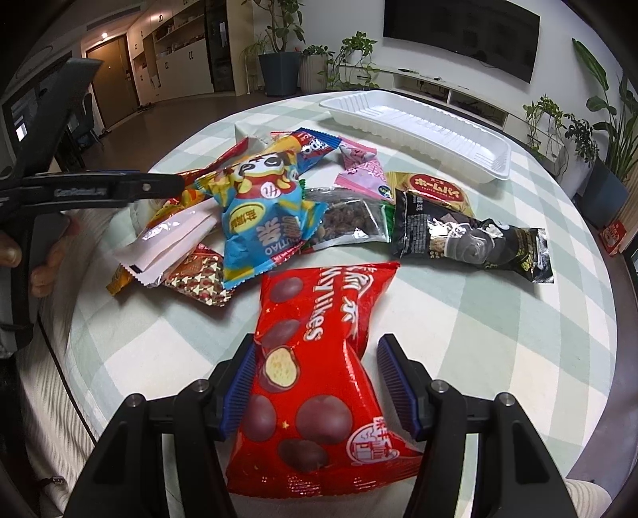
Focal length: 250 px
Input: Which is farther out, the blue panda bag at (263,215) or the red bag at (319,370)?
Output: the blue panda bag
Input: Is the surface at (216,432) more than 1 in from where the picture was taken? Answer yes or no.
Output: yes
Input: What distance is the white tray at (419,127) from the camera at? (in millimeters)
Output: 277 mm
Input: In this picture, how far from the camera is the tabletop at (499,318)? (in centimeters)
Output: 11.9 cm
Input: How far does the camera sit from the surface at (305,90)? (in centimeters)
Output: 196.1 cm
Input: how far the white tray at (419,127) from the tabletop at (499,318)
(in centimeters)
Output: 28.3 cm
